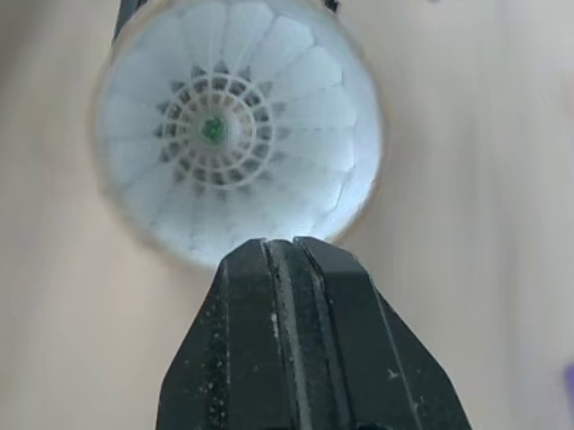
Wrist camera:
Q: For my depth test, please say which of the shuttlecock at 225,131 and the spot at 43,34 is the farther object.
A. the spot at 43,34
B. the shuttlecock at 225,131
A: A
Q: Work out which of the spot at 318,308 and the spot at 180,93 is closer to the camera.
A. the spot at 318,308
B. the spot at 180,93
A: A
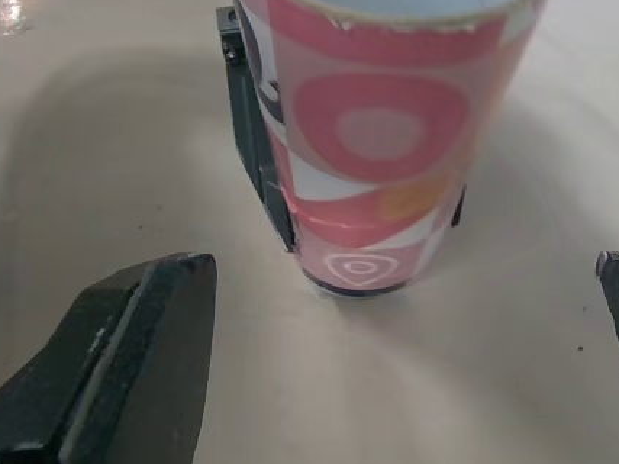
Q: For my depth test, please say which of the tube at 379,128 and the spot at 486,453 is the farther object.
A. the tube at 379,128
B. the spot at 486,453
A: B
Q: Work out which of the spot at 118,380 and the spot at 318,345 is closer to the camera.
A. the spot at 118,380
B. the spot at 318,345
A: A
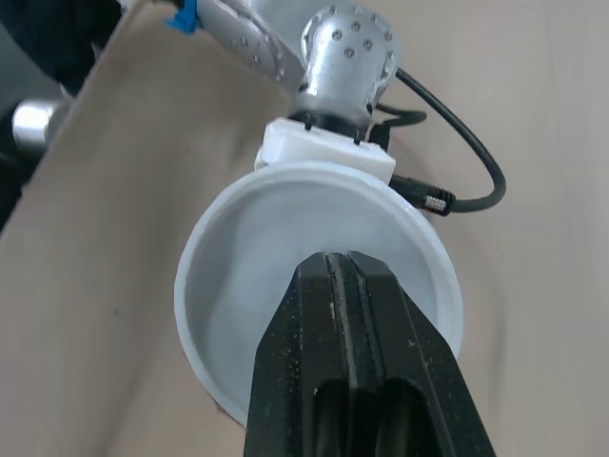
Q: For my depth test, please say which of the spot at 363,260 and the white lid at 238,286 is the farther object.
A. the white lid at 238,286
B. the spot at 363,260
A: A
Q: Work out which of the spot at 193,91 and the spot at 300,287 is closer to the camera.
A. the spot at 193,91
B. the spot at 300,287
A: B
